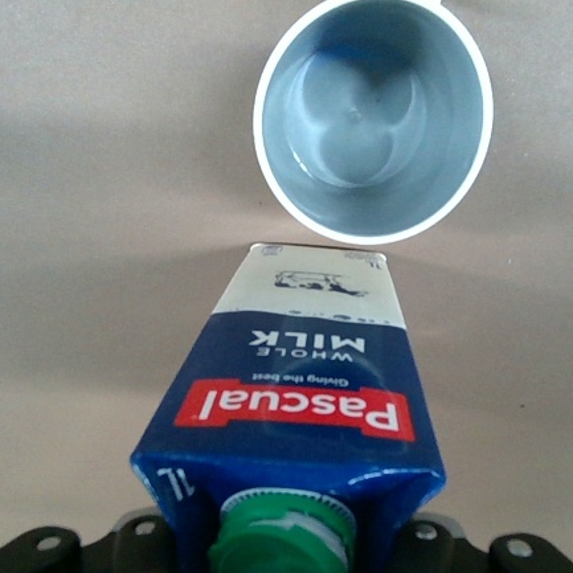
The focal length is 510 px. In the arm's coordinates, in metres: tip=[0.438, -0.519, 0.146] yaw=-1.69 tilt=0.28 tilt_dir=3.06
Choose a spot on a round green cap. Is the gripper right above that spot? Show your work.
Round green cap: at (281, 555)
Going straight down, the gripper lands at: (306, 321)
Offset right in the picture ≈ 0.000 m
Offset up in the picture ≈ 0.032 m (measured parallel to the ground, though from here the point appears below the landing spot)
Picture right, in the arm's axes = (cos(yaw), sin(yaw)) = (cos(-1.69), sin(-1.69)) = (-0.119, -0.993)
Picture up, in the arm's axes = (-sin(yaw), cos(yaw)) = (0.993, -0.119)
Move = offset right × picture right + offset up × picture up = 0.000 × (-0.119, -0.993) + 0.032 × (0.993, -0.119) = (0.032, -0.004) m
Target = tip + move = (0.438, -0.519) + (0.032, -0.004) = (0.470, -0.523) m
Distance to move = √(0.032² + (-0.004)²) = 0.032 m
Lined up (within 0.02 m)? 0.032 ≥ 0.02, so no
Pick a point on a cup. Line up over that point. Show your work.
Cup: at (372, 105)
Going straight down, the gripper lands at: (306, 321)
Offset right in the picture ≈ 0.037 m
Offset up in the picture ≈ 0.120 m
Picture right, in the arm's axes = (cos(yaw), sin(yaw)) = (cos(-1.69), sin(-1.69)) = (-0.119, -0.993)
Picture up, in the arm's axes = (-sin(yaw), cos(yaw)) = (0.993, -0.119)
Move = offset right × picture right + offset up × picture up = 0.037 × (-0.119, -0.993) + 0.120 × (0.993, -0.119) = (0.115, -0.051) m
Target = tip + move = (0.438, -0.519) + (0.115, -0.051) = (0.553, -0.570) m
Distance to move = √(0.115² + (-0.051)²) = 0.126 m
Lined up already (within 0.02 m)? 0.126 ≥ 0.02, so no
